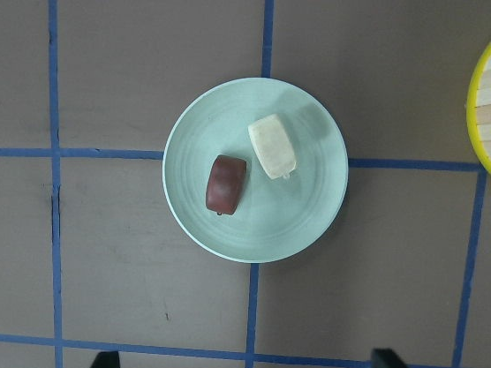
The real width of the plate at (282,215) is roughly 19.9 cm.
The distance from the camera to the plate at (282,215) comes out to 46.7 cm.
